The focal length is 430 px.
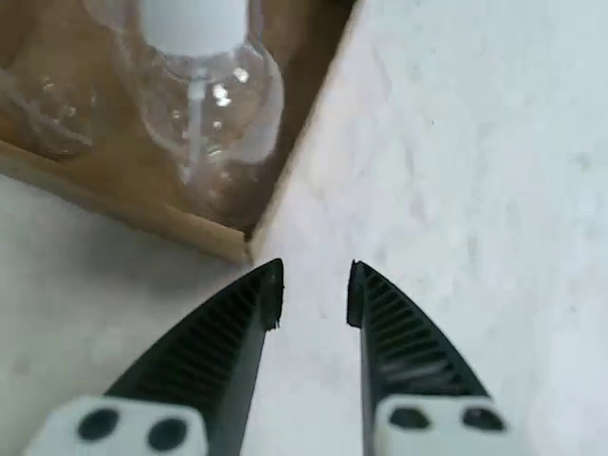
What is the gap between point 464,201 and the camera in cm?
24.9

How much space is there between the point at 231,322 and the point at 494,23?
276mm

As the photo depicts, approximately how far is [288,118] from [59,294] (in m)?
0.154

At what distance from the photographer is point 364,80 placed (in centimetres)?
26.0

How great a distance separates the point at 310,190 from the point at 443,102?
0.335ft

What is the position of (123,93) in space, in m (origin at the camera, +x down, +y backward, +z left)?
(-0.073, -0.234, 0.102)

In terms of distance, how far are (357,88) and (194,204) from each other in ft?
0.390

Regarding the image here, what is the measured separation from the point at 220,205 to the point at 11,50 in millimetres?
151

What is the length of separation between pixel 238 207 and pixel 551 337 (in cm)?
18.1

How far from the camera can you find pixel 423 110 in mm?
258

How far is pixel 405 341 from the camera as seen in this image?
101 millimetres

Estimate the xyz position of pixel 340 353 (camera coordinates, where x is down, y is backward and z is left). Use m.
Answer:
(0.063, -0.216, -0.014)

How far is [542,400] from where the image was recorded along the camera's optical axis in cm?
22.0

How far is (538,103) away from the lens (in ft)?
0.909

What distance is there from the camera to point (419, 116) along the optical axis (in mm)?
256

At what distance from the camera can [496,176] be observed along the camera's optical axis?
0.258 metres

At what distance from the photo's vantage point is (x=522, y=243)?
9.65 inches

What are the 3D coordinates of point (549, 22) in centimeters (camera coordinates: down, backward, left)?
(-14.1, -29.3, -16.2)
